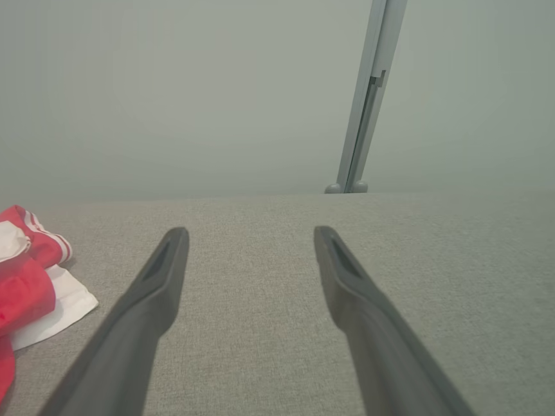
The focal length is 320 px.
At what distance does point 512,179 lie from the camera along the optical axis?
0.92 metres

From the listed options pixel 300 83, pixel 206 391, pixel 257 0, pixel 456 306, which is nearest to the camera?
pixel 206 391

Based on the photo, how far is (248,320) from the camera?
255 millimetres

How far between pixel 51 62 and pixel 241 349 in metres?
0.60

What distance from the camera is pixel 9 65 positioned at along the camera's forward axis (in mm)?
517

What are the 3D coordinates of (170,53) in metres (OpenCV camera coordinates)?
(-0.197, -0.287, 0.573)

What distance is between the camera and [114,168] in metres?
0.65

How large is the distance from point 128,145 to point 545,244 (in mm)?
709

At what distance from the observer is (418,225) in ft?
1.36

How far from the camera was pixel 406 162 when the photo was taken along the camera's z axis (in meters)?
0.82

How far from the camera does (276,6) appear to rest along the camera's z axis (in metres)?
0.58

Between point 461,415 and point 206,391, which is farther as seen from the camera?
point 206,391

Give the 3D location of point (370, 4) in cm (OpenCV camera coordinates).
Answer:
(17.8, -39.0, 61.3)

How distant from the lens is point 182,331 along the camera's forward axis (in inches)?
9.45

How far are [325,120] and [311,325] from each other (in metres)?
0.54

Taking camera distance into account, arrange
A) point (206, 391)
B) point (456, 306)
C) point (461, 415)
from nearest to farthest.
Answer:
point (461, 415) → point (206, 391) → point (456, 306)

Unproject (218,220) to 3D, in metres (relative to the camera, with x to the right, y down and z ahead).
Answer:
(-0.071, 0.015, 0.387)

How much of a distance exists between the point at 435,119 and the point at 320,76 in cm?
31.8

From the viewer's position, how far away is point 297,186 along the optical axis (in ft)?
2.56

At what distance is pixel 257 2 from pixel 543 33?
0.65 m

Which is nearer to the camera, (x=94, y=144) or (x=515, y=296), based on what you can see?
(x=515, y=296)

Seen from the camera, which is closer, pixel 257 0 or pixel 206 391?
pixel 206 391

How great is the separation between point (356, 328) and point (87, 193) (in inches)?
28.90
